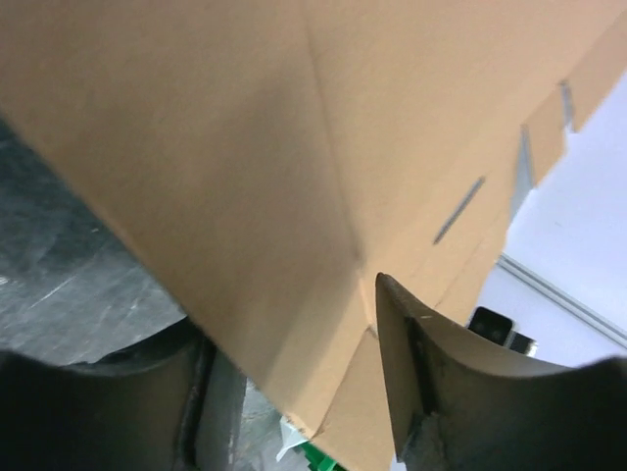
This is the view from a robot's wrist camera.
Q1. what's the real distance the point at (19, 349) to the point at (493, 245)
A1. The direct distance between the point at (19, 349) and the point at (493, 245) works out to 311 mm.

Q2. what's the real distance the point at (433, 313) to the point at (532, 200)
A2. The direct distance between the point at (433, 313) and the point at (532, 200) works out to 843 mm.

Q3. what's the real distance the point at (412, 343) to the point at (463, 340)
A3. The direct distance between the point at (412, 343) and the point at (463, 340) works out to 15 mm.

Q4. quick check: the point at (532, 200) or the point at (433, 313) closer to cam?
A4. Of the two, the point at (532, 200) and the point at (433, 313), the one nearest the camera is the point at (433, 313).

